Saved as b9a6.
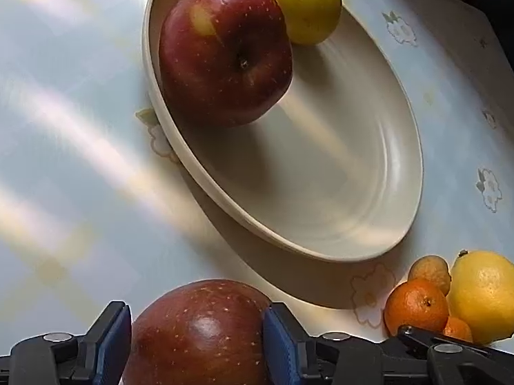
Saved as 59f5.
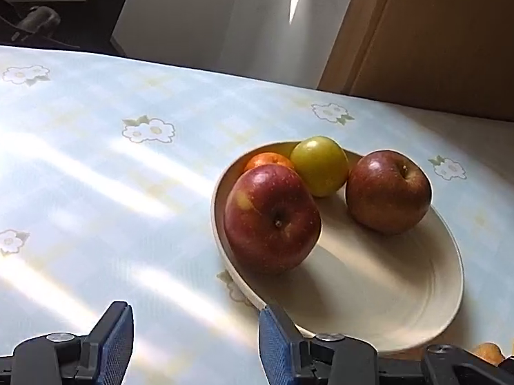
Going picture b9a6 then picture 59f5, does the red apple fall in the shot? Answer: yes
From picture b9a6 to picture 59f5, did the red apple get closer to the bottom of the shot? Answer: yes
